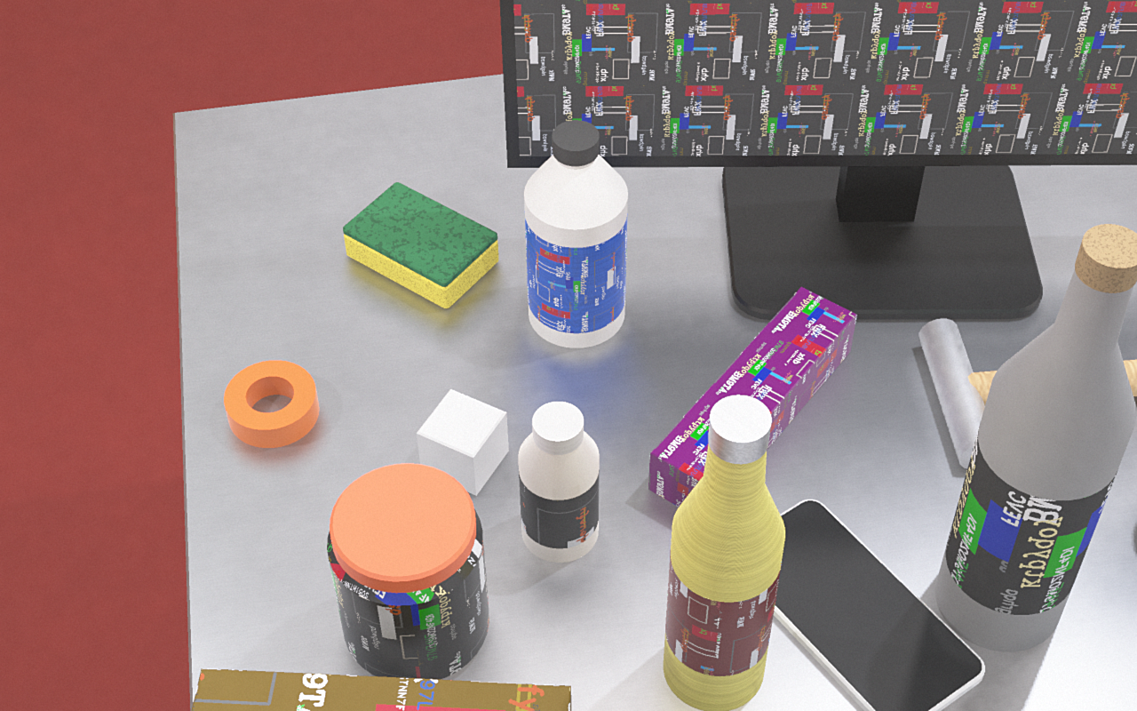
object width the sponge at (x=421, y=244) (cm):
6.7
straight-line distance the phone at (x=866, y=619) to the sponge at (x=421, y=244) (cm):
41.4
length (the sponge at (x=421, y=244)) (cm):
10.1
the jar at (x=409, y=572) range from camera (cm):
90.3
